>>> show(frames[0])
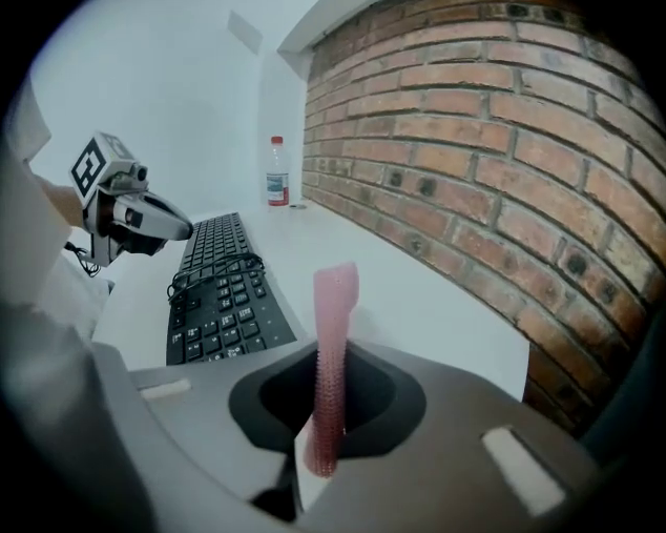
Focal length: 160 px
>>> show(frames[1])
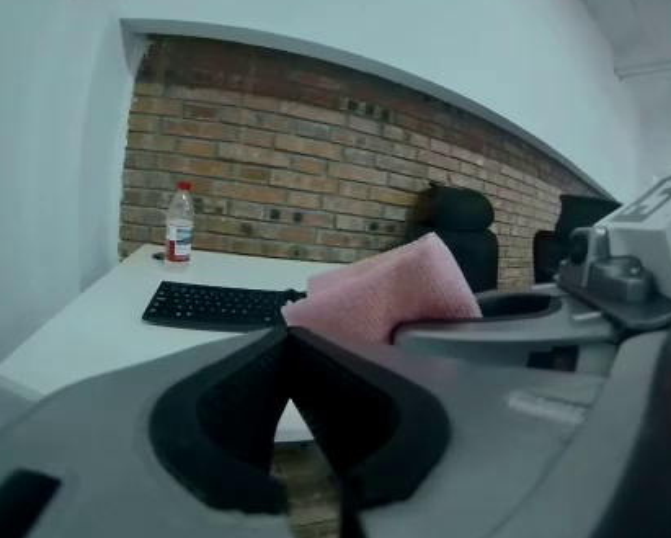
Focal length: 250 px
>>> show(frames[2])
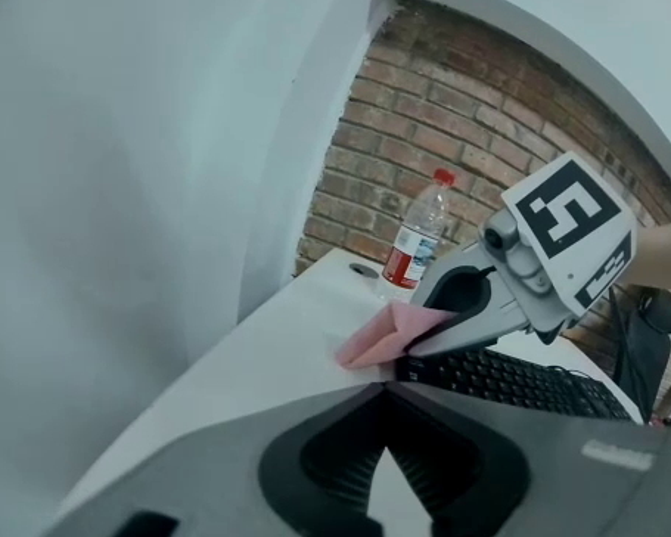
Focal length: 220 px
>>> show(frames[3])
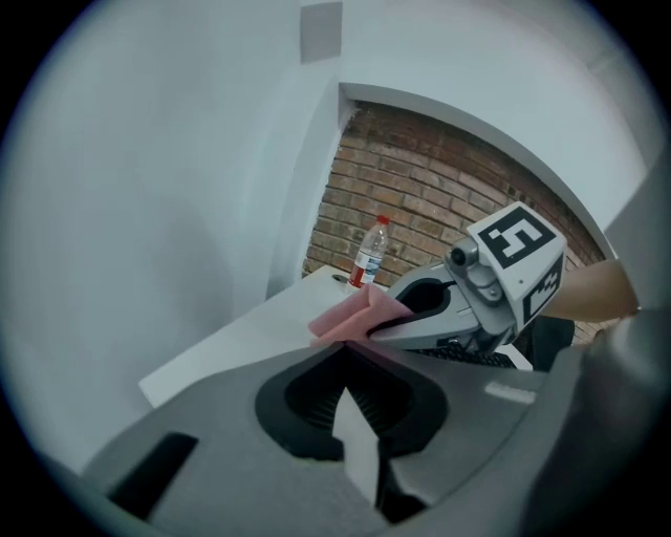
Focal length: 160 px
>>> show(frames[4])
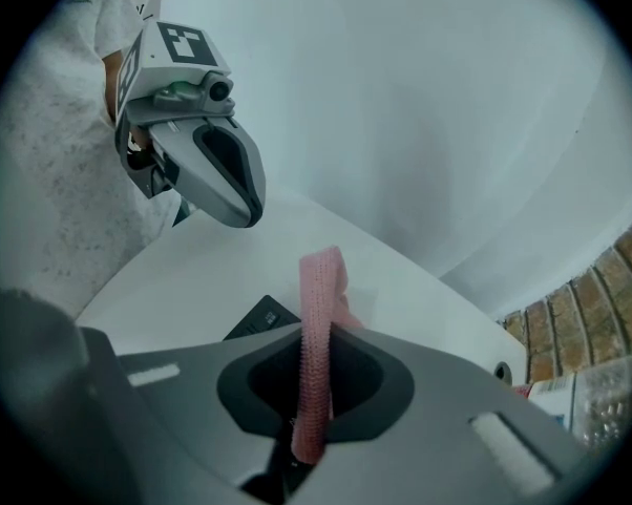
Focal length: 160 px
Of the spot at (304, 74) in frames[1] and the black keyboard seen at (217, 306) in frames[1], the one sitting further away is the spot at (304, 74) in frames[1].
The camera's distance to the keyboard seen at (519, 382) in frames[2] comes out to 7.1 inches.
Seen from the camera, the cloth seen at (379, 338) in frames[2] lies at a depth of 6.4 inches.
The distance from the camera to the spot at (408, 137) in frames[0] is 10.0 inches.
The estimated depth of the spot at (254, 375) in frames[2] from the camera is 6.5 inches.
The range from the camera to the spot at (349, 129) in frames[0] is 14.6 inches.
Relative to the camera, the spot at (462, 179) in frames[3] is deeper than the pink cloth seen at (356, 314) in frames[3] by 13.0 inches.
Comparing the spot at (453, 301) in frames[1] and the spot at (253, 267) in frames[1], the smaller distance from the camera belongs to the spot at (453, 301) in frames[1].
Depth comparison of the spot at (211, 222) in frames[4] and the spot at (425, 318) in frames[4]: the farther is the spot at (211, 222) in frames[4].
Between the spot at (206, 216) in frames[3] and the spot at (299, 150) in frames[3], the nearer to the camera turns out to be the spot at (206, 216) in frames[3].
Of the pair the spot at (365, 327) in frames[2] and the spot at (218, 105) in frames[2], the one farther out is the spot at (218, 105) in frames[2].
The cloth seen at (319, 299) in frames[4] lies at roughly 3.7 inches from the camera.
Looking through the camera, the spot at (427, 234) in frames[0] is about 11.6 inches away.
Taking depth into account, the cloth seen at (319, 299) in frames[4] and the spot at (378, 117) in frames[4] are 14.6 inches apart.
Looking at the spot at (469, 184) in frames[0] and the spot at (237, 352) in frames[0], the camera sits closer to the spot at (237, 352) in frames[0].
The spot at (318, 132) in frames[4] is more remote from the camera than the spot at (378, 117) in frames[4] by 4.1 inches.
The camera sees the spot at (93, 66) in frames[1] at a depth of 10.6 inches.
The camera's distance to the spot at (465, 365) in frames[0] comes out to 5.4 inches.
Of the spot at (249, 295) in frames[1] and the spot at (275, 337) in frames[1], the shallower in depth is the spot at (275, 337) in frames[1].
